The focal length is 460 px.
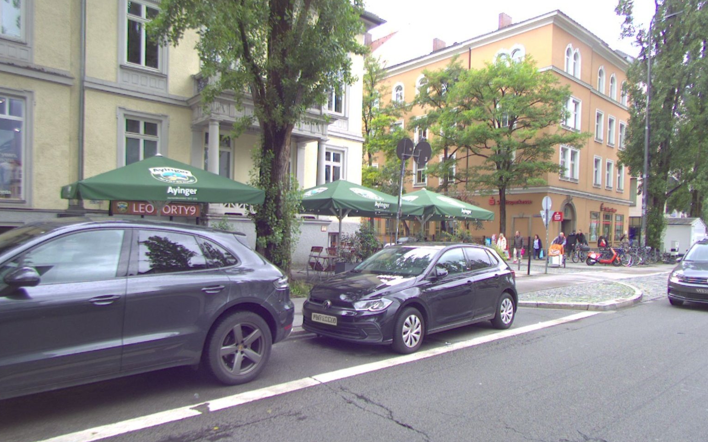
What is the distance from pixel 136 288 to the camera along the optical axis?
3872 mm

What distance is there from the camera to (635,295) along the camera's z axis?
37.8 feet

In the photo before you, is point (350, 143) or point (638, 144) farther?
point (638, 144)

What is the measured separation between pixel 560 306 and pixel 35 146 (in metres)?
14.4

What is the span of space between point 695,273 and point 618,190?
119 feet

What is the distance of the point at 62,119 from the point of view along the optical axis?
1327 centimetres

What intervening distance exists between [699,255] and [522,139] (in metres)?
18.5

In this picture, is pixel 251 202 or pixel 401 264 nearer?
pixel 401 264

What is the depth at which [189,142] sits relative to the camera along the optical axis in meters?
15.8

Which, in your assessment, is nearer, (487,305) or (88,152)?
(487,305)

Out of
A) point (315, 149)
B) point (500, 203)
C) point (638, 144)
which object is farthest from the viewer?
point (500, 203)

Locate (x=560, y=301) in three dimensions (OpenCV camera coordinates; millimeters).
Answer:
(4580, 1727, 10353)

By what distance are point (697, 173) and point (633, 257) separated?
8.13 meters

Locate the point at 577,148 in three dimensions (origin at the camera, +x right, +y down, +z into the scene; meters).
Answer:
(17.18, -5.38, 36.36)

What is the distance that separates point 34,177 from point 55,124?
161 centimetres

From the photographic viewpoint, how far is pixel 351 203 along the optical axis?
11.6 meters

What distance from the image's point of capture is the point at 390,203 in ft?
41.4

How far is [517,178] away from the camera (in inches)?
1310

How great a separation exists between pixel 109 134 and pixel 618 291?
15298mm

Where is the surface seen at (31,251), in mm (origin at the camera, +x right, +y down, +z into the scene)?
(-2550, 229, 3491)

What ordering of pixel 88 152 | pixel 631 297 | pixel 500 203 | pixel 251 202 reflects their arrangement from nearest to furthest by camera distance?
pixel 251 202 → pixel 631 297 → pixel 88 152 → pixel 500 203

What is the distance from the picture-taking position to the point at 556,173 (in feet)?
112

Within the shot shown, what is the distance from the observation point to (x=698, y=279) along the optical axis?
10539 millimetres
